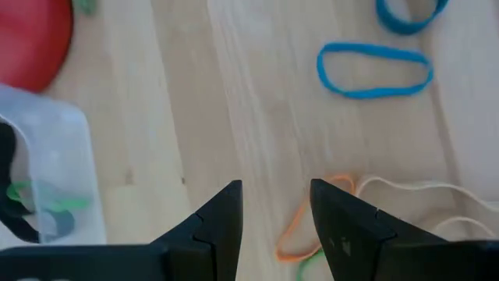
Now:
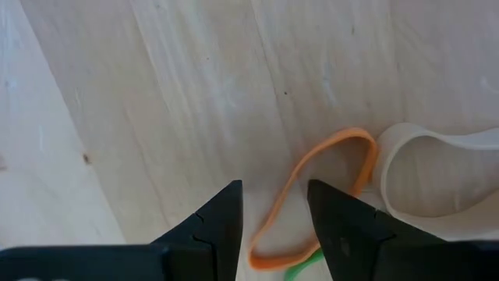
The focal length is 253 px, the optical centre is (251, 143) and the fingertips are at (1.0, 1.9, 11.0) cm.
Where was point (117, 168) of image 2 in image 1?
[201, 188]
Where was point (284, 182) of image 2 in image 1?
[301, 202]
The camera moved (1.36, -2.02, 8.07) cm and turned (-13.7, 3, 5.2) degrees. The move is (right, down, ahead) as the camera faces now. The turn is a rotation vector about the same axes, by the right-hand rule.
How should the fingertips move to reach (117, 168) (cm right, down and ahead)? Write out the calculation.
Match in image 1: (201, 188)
Lens distortion: small
Corrected for the turn = (201, 188) rotated by (13.7, -3, -5.2) degrees = (189, 132)
Shift in x = 189 − 117 = 72 px
Pixels from centre = 189 − 251 = -62 px
Depth = (focal length × move right − pixels from centre × move ahead) ÷ shift = (253 × 1.36 − (-62) × 8.07) ÷ 72 = (344.08 − (-500.34)) ÷ 72 = 844.42 ÷ 72 = 11.7 cm
Right of the camera = (x − centre x) × depth ÷ focal length = (117 − 251) × 11.7 ÷ 253 = -6.2 cm
Down from the camera = (y − centre y) × depth ÷ focal length = (168 − 143) × 11.7 ÷ 253 = 1.2 cm
From the fingertips = (right, down, depth) − fingertips = (-6.2, 1.2, 11.7) − (1.0, 1.9, 11.0) = (-7.2, -0.7, 0.7) cm
Between the fingers? no
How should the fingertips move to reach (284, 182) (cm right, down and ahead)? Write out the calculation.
Match in image 1: (301, 202)
Lens distortion: small
Corrected for the turn = (301, 202) rotated by (13.7, -3, -5.2) degrees = (289, 136)
Shift in y = 136 − 182 = -46 px
Pixels from centre = 136 − 143 = -7 px
Depth = (focal length × move down − pixels from centre × move ahead) ÷ shift = (253 × (-2.02) − (-7) × 8.07) ÷ (-46) = (-511.06 − (-56.49)) ÷ (-46) = -454.57 ÷ (-46) = 9.9 cm
Right of the camera = (x − centre x) × depth ÷ focal length = (284 − 251) × 9.9 ÷ 253 = 1.3 cm
Down from the camera = (y − centre y) × depth ÷ focal length = (182 − 143) × 9.9 ÷ 253 = 1.5 cm
From the fingertips = (right, down, depth) − fingertips = (1.3, 1.5, 9.9) − (1.0, 1.9, 11.0) = (0.3, -0.4, -1.1) cm
Between the fingers? yes
